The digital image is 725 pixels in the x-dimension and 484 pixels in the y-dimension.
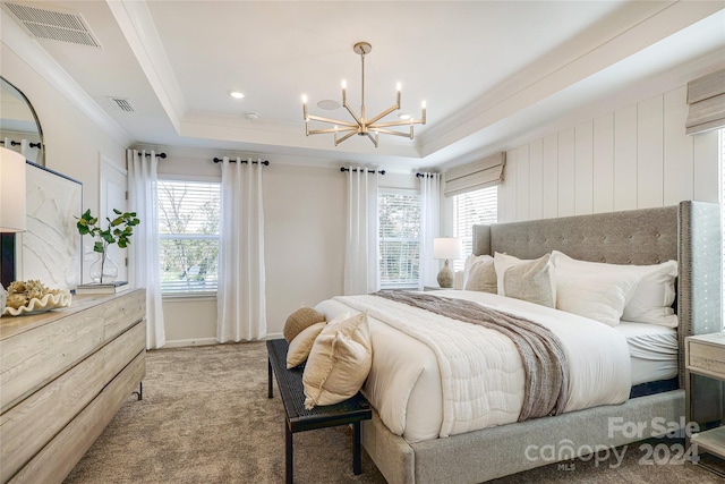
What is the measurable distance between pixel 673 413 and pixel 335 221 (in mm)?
3993

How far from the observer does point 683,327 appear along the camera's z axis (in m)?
2.25

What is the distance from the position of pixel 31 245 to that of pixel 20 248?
134 millimetres

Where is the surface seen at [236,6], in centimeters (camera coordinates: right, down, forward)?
(-79, -148, 224)

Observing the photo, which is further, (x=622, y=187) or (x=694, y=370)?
(x=622, y=187)

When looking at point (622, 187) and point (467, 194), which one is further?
point (467, 194)

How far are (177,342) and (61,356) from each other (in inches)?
123

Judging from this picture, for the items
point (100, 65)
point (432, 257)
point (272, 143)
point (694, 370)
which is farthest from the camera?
point (432, 257)

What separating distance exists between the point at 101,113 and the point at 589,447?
4.52m

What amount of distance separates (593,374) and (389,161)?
381 cm

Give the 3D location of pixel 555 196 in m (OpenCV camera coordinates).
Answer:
(1.93, -0.45, 3.58)

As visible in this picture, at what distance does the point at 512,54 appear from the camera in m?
2.76

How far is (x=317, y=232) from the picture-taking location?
509cm

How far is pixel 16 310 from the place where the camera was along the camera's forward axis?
1.60 meters

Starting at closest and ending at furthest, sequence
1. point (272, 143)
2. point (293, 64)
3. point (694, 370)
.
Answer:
1. point (694, 370)
2. point (293, 64)
3. point (272, 143)

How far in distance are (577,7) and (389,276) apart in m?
3.93

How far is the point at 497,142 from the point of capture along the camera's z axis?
13.5ft

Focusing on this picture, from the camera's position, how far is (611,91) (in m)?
2.79

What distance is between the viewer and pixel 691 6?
1.98 meters

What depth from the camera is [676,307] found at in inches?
93.9

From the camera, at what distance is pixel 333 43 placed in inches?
104

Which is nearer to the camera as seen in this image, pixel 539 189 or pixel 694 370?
pixel 694 370

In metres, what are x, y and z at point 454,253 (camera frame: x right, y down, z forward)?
(1.20, 0.15, 4.63)
